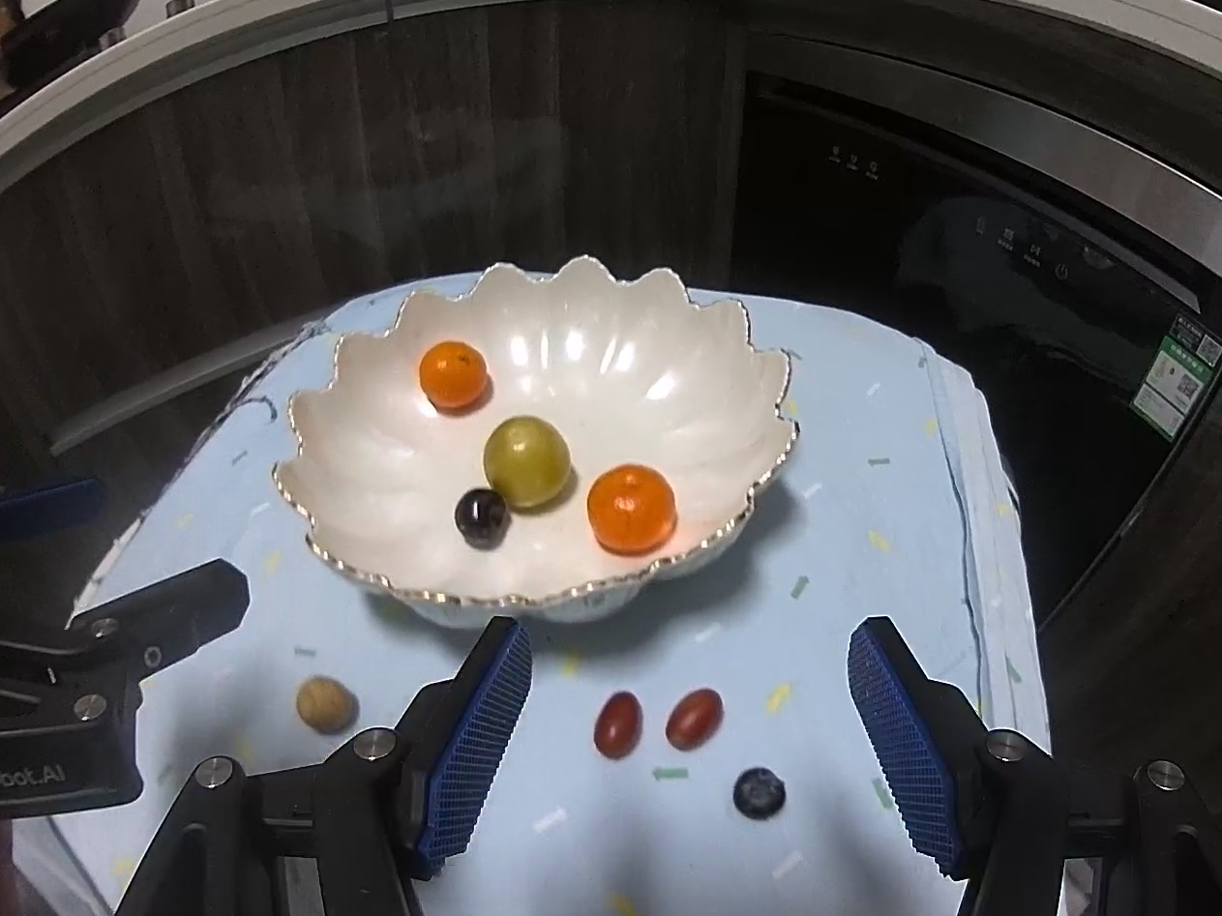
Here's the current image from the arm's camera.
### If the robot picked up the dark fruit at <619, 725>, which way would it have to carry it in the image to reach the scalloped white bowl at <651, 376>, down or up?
Up

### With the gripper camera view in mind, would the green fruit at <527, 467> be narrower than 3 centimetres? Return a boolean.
False

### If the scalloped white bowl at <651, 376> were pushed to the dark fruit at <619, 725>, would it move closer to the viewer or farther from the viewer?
Closer

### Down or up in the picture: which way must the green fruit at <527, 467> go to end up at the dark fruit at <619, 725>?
Down

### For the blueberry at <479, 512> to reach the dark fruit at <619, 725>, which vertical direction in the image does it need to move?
Down

